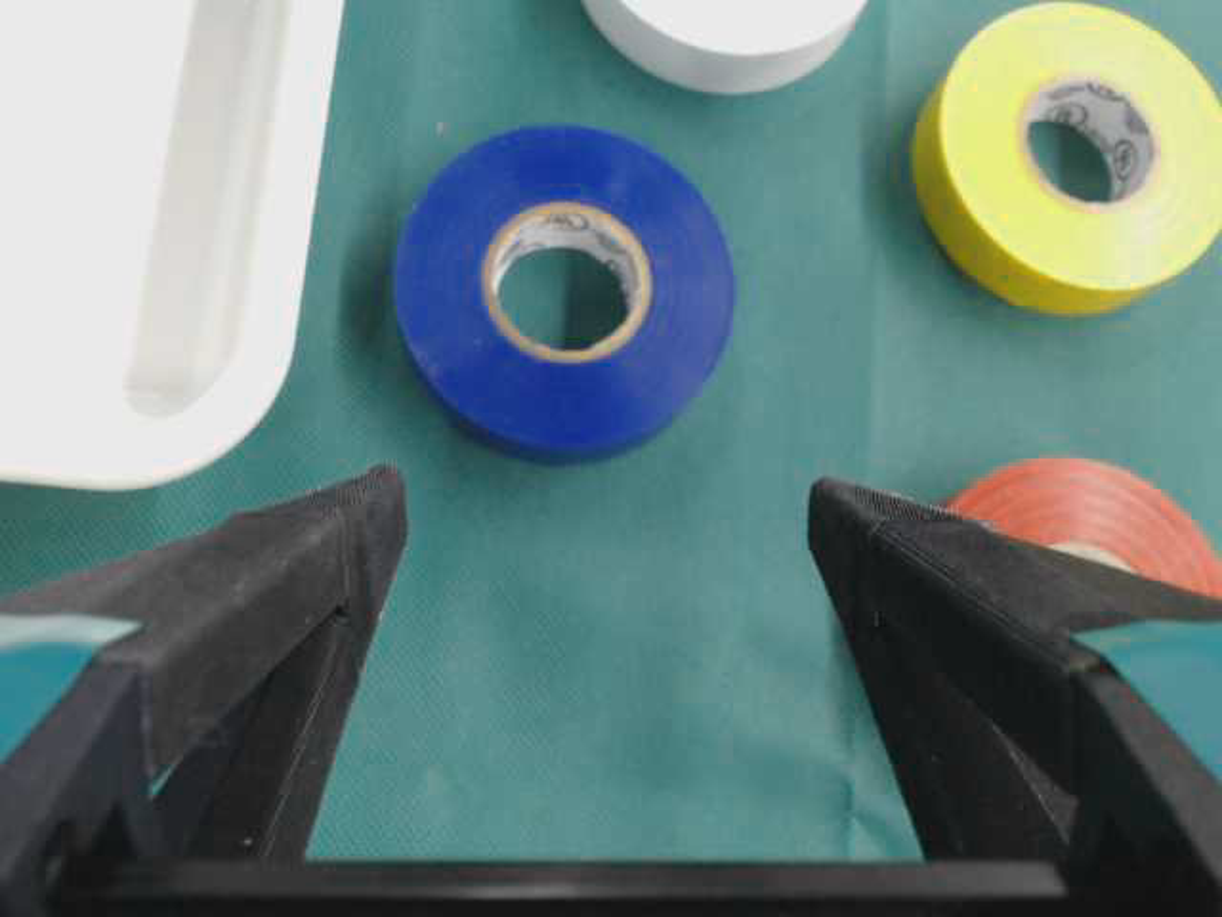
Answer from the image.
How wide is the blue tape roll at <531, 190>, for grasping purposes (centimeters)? 7.3
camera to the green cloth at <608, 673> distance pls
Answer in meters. 0.265
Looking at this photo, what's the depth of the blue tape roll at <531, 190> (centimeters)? 26.9
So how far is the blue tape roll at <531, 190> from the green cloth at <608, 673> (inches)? 4.2
